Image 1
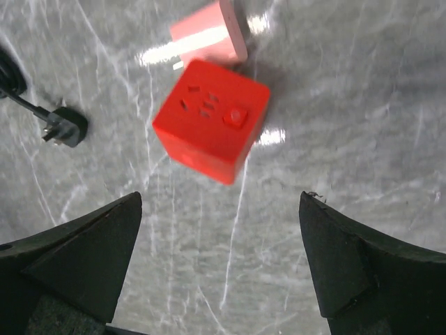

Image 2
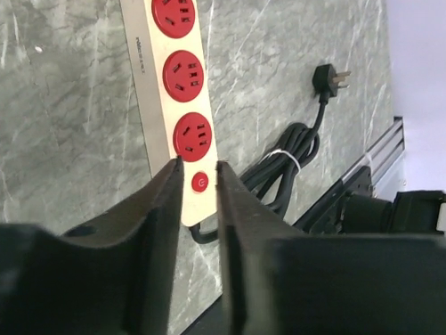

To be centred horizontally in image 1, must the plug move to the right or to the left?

Right

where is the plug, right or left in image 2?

Right

